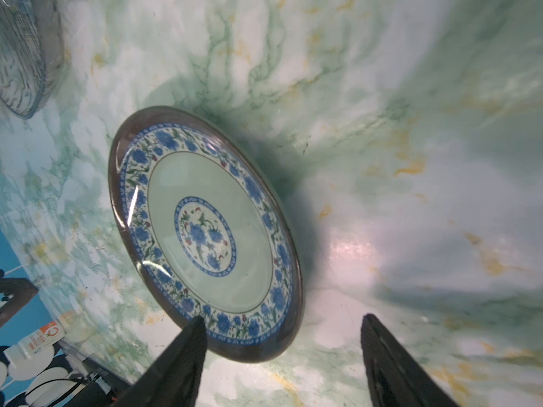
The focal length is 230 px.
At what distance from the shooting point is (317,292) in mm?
118

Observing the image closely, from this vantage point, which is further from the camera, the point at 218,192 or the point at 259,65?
the point at 218,192

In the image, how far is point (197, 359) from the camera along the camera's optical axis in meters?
0.09

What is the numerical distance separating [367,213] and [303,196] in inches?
1.11

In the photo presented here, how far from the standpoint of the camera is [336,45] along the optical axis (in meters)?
0.08

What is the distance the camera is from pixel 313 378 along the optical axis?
14.2 centimetres

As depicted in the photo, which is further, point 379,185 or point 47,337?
point 47,337

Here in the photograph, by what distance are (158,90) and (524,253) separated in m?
0.17

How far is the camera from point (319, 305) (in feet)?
0.40

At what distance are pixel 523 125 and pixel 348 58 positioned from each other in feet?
0.18

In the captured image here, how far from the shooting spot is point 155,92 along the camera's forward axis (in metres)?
0.13

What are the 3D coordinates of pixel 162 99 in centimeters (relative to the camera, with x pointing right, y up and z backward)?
(-6.2, 5.5, -13.0)

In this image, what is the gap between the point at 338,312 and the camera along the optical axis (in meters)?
0.12

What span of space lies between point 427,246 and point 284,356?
0.368 ft

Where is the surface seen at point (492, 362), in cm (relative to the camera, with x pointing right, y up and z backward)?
(8.6, -5.8, -8.8)

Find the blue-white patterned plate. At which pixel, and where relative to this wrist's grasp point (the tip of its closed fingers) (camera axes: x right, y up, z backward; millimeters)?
(206, 232), offset (-43, 32, -47)

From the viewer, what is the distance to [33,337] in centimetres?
49.9

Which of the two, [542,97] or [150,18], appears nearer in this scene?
[542,97]

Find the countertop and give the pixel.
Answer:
(354, 247)
